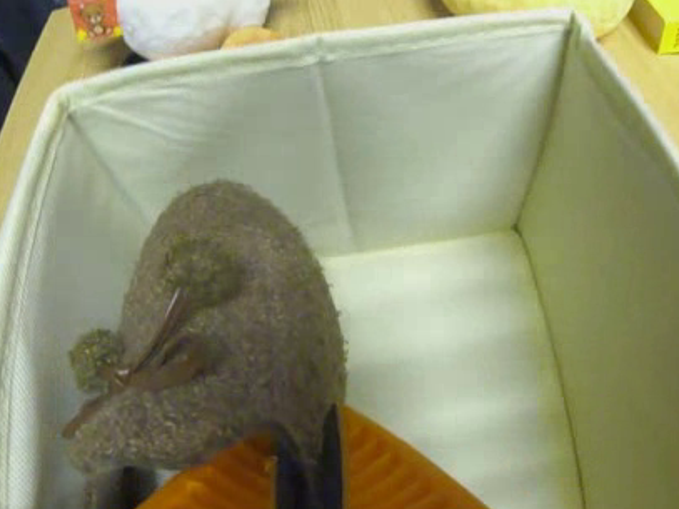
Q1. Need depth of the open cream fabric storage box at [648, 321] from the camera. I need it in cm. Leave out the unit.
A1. 15.4

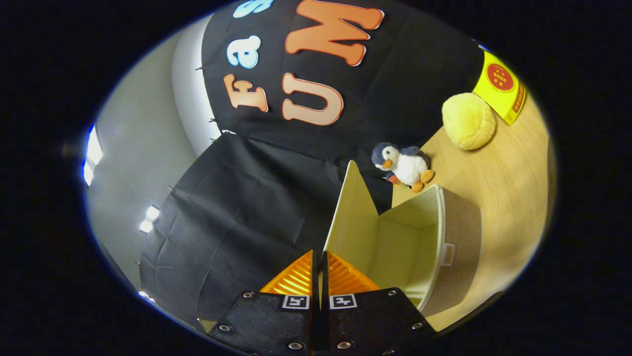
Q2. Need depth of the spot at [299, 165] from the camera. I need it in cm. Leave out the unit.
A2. 104.8

